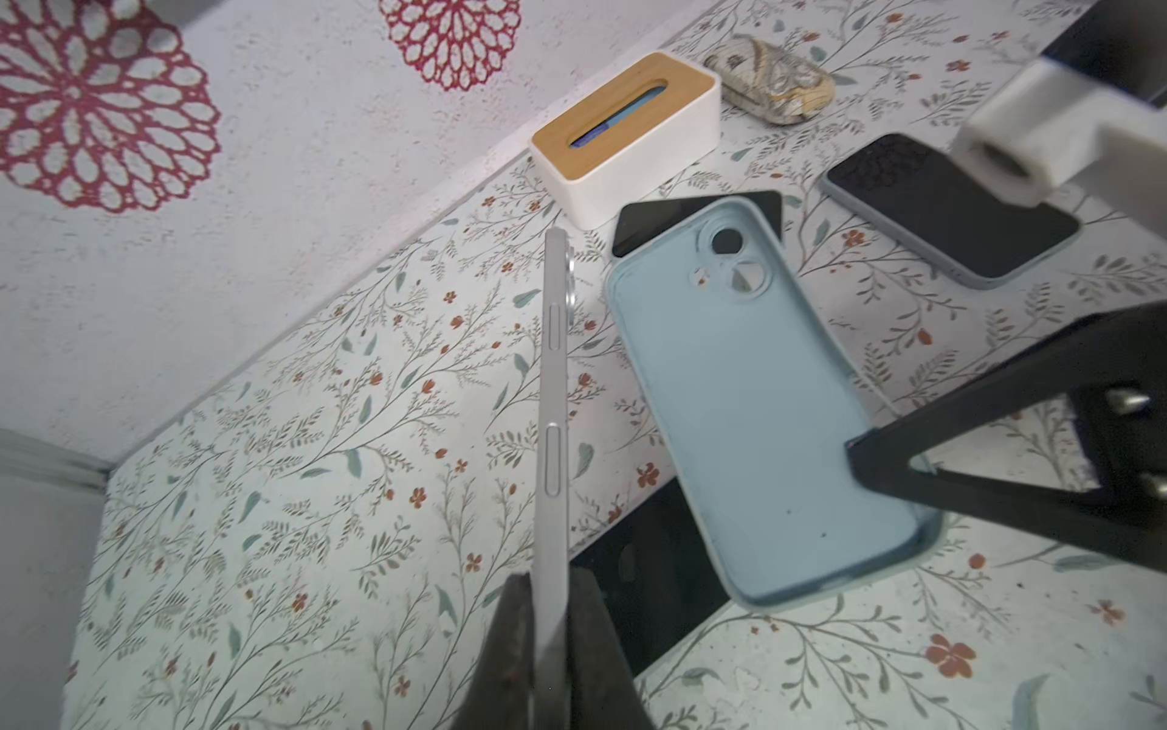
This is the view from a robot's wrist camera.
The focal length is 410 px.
**To focus on the white phone at (x=549, y=571) instead of the black phone at (x=646, y=219), should a photographer set the lens nearer or farther?**
nearer

**Cutting away the image from the top down, is the white phone at (x=549, y=571) gone before the black phone at (x=646, y=219)?**
no

